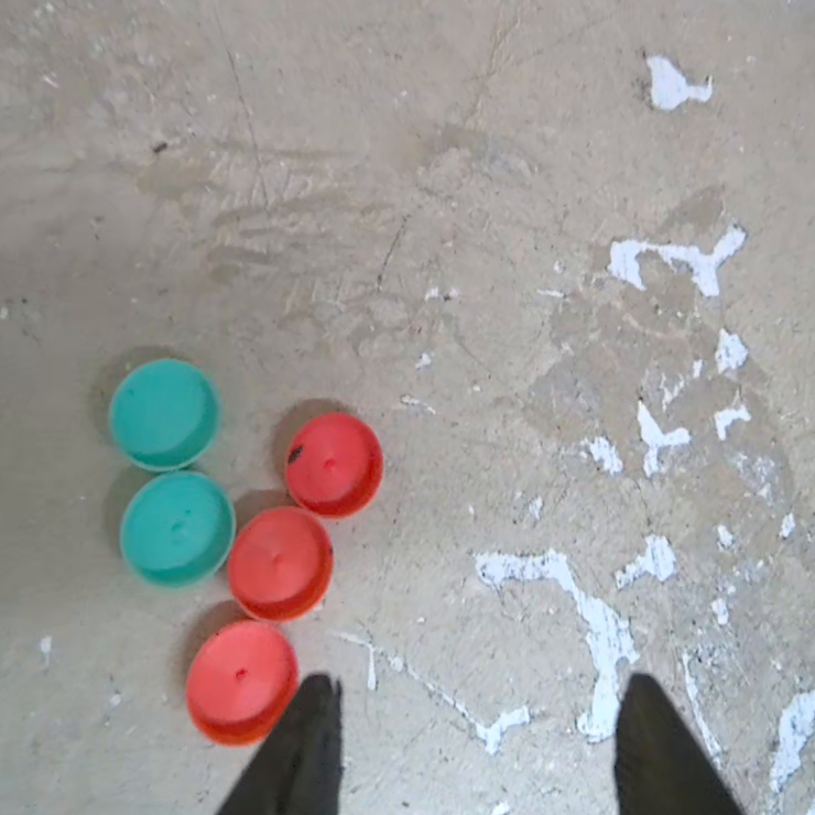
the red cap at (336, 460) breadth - 26 millimeters
